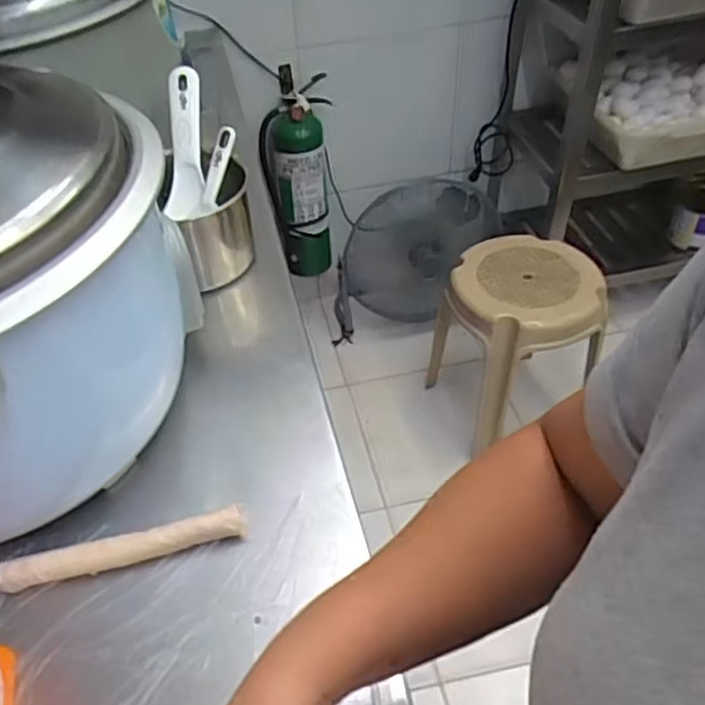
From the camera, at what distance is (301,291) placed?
2110mm

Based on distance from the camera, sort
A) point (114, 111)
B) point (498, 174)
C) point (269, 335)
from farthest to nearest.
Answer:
point (498, 174) > point (269, 335) > point (114, 111)

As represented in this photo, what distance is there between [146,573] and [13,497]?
0.14 meters

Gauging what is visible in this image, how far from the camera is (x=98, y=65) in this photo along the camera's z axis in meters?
0.81

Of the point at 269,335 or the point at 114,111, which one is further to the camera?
the point at 269,335

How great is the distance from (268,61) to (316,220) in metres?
0.41

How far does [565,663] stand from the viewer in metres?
0.23

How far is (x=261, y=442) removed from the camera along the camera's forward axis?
2.176 ft

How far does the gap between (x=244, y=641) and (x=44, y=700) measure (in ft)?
0.51

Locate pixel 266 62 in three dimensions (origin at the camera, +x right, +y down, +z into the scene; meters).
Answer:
(-0.203, -0.675, 1.556)

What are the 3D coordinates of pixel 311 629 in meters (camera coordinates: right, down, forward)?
(-0.022, 0.145, 0.349)

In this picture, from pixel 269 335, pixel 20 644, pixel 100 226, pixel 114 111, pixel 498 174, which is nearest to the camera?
pixel 100 226

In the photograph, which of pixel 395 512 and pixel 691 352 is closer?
pixel 691 352

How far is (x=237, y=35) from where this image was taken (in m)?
1.45

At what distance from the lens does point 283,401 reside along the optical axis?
701 millimetres

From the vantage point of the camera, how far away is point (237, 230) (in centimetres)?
83.0

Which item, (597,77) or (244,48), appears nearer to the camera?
(597,77)

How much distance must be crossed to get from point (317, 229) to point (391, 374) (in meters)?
0.46

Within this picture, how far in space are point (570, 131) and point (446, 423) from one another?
0.76 metres

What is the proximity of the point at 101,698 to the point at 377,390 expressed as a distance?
4.628ft

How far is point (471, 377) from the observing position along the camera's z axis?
1892 mm

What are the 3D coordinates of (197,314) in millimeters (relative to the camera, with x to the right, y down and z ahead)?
(-172, -42, 727)

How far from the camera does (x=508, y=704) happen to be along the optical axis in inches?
18.61
